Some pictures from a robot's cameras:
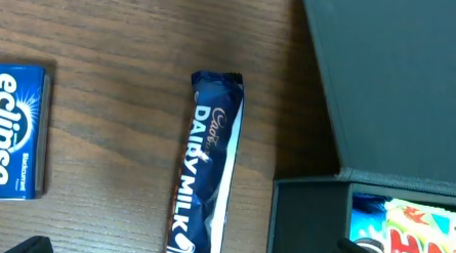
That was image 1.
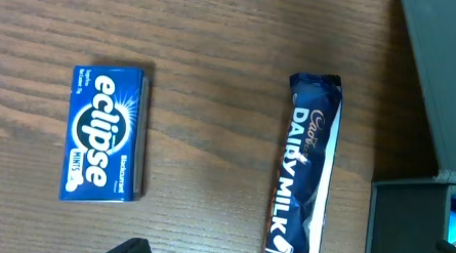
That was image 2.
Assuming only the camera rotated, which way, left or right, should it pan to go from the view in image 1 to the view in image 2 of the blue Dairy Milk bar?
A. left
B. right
A
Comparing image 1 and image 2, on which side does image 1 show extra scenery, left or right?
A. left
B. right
B
